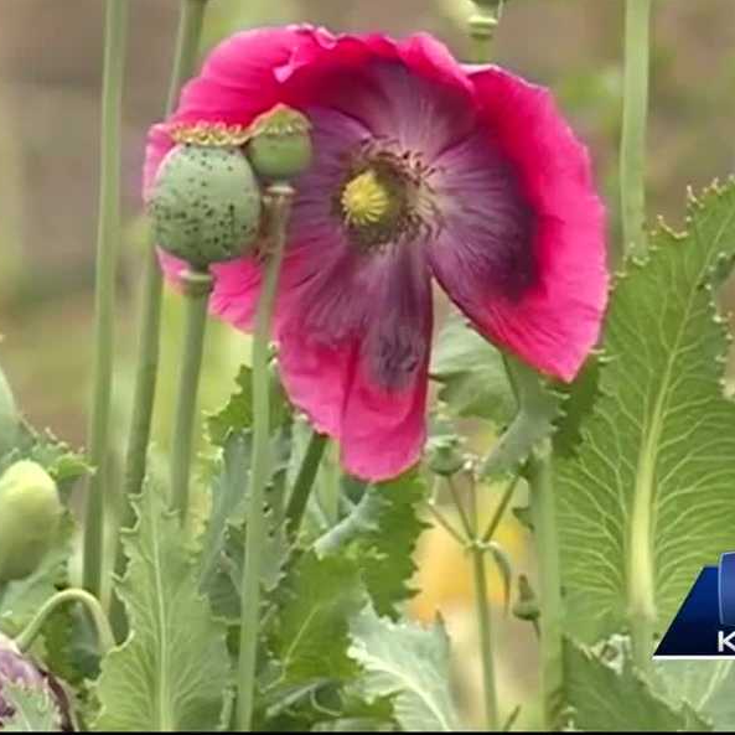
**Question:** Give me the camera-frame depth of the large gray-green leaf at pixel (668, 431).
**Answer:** Its depth is about 40.3 inches.

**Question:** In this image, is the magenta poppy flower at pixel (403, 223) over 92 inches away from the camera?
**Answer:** Nope.

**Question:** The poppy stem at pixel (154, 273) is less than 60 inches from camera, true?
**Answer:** Yep.

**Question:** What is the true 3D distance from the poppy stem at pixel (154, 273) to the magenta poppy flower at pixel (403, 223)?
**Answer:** Somewhere around 2.8 inches.

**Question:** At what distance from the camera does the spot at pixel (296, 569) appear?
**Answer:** Depth: 40.2 inches.

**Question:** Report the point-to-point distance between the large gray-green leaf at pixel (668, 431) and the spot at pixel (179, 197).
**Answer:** About 6.2 inches, straight-line.

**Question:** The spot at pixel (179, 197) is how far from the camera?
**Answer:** That's 36.8 inches.

